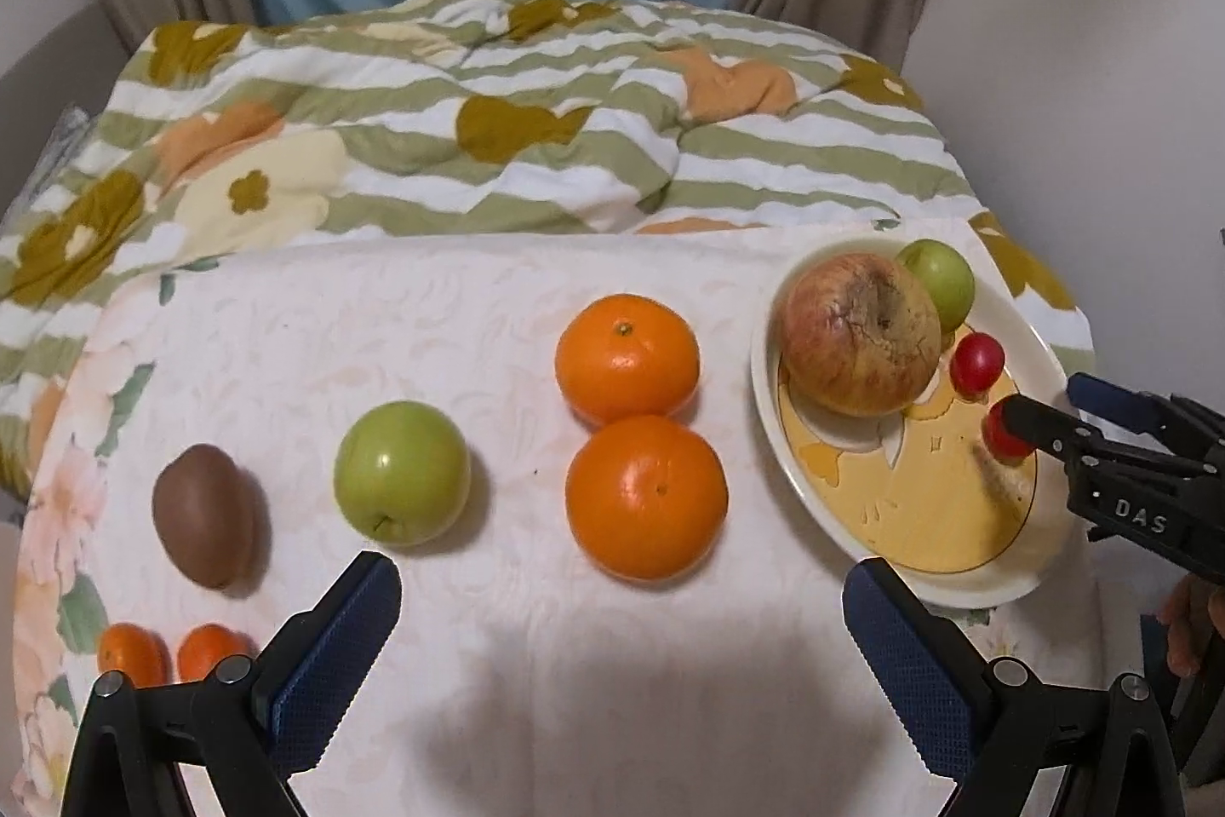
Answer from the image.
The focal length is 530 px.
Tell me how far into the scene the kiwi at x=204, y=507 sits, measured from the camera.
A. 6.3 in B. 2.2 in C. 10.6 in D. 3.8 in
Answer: A
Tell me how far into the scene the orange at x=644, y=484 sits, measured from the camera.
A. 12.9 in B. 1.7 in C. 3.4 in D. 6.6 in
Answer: D
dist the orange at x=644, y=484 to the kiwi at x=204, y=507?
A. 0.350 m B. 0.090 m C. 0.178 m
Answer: C
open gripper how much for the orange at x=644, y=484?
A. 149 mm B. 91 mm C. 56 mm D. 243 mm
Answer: C
